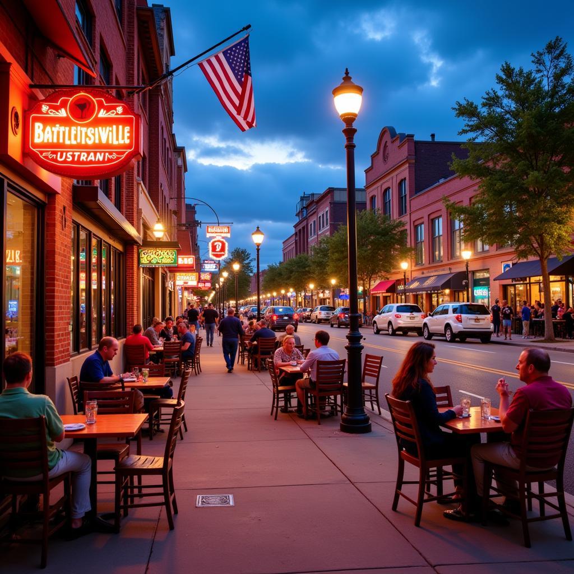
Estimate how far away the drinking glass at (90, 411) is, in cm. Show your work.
Endpoints: (91, 400), (91, 424)
True span ≈ 21.5 cm
Span in pixels = 424 − 400 = 24 px
Focal length ≈ 570 px
Depth = focal length × true span / span in pixels = 570 × 21.5 / 24 = 510.6 cm
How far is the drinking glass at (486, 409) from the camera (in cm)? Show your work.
Endpoints: (485, 398), (485, 419)
True span ≈ 18.6 cm
Span in pixels = 419 − 398 = 21 px
Depth = focal length × true span / span in pixels = 570 × 18.6 / 21 = 504.9 cm
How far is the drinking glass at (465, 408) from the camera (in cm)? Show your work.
Endpoints: (465, 397), (465, 417)
True span ≈ 18.3 cm
Span in pixels = 417 − 397 = 20 px
Depth = focal length × true span / span in pixels = 570 × 18.3 / 20 = 521.5 cm
